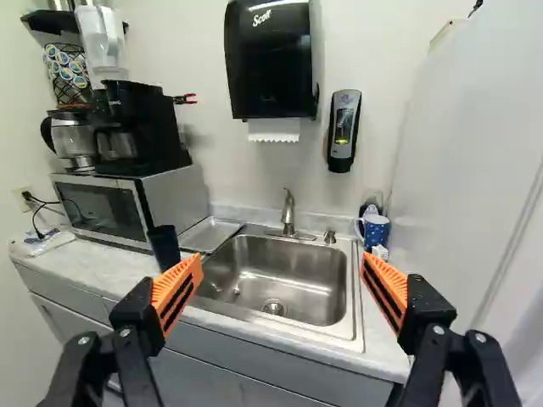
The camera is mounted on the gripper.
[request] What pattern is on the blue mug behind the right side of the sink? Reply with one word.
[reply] Dots
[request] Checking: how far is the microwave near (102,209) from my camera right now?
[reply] About 79.4 cm.
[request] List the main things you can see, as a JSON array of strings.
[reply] ["sink", "faucet", "counter", "microwave", "coffee maker", "paper towel dispenser", "soap dispenser", "blue mug", "black cup", "metal tray", "cabinets", "gripper fingers"]
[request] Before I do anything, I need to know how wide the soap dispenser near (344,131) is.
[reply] About 10.3 cm.
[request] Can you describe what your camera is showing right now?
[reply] I see a small kitchenette corner with a counter, a metal sink, a microwave with coffee equipment stacked on it, and wall-mounted dispensers, with my two orange-and-black gripper fingers in front.
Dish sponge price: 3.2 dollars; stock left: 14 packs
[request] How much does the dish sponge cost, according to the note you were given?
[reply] The dish sponge costs 3.2 dollars.
